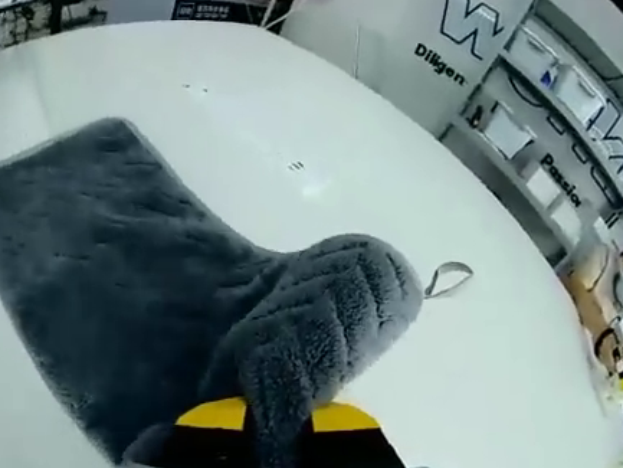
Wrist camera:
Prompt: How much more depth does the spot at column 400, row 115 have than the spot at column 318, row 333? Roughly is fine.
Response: 67 cm

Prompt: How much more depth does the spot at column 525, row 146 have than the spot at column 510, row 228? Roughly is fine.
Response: 110 cm

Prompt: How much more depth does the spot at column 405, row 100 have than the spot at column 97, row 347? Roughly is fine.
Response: 213 cm

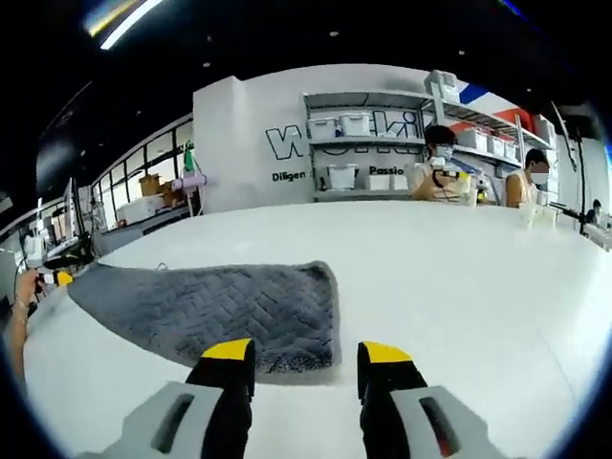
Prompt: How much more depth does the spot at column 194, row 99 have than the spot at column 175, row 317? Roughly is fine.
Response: 208 cm

